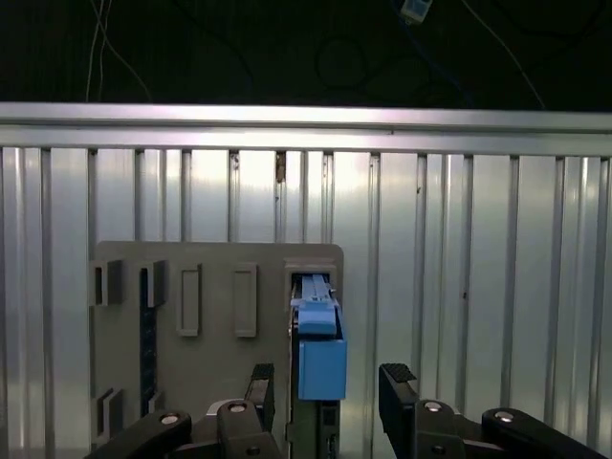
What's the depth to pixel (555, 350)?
32.9 cm
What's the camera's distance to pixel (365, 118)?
31.8 cm
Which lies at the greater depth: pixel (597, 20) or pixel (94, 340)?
pixel (597, 20)
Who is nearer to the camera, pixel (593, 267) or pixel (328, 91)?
pixel (593, 267)
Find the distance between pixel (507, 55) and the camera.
108.8 cm
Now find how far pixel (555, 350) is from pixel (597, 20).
122.1 cm
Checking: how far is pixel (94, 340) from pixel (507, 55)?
124.3 cm
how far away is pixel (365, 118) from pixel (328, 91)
81.0 cm
